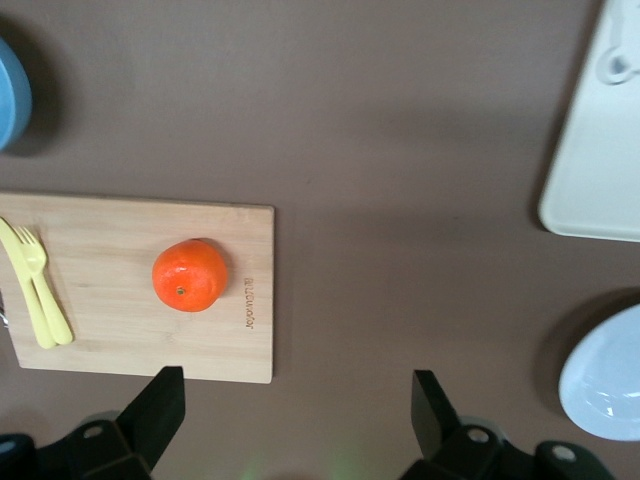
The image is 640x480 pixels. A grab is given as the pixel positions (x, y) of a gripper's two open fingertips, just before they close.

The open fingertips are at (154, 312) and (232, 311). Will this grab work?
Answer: No

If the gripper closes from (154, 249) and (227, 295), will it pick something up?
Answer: Yes

